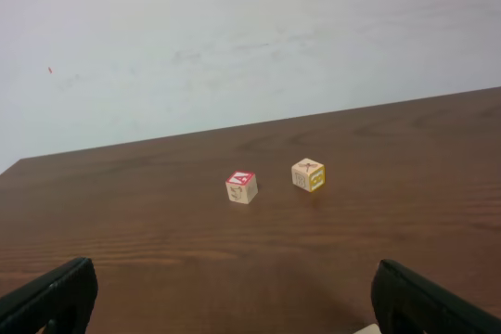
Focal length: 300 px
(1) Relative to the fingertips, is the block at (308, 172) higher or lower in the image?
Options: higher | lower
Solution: higher
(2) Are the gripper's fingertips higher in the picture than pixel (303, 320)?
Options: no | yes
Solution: yes
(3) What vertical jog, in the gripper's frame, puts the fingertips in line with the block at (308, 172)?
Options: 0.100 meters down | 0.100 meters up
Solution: 0.100 meters down
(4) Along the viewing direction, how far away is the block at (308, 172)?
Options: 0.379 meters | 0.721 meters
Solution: 0.379 meters
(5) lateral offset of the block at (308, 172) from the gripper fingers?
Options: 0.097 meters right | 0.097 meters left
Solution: 0.097 meters right
